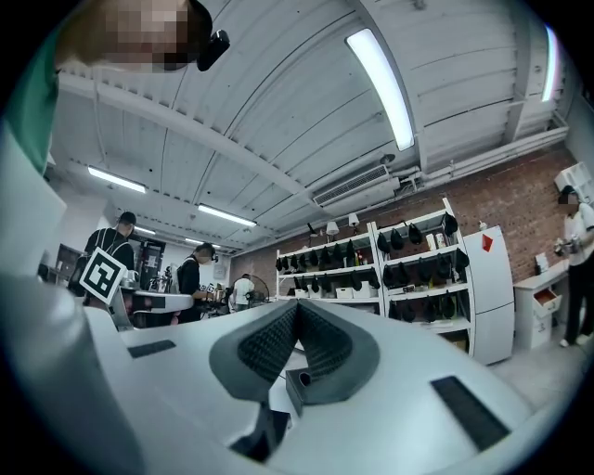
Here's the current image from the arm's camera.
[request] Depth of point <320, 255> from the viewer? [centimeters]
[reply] It's 254.7 cm away.
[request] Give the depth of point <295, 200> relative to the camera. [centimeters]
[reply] I'd say 312.7 cm.
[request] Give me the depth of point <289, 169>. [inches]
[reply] Point <289, 169> sits about 88.0 in away.
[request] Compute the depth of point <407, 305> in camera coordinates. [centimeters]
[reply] Roughly 130.1 cm from the viewpoint.
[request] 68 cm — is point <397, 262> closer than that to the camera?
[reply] Nope
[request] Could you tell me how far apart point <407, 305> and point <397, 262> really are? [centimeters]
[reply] 55.0 cm
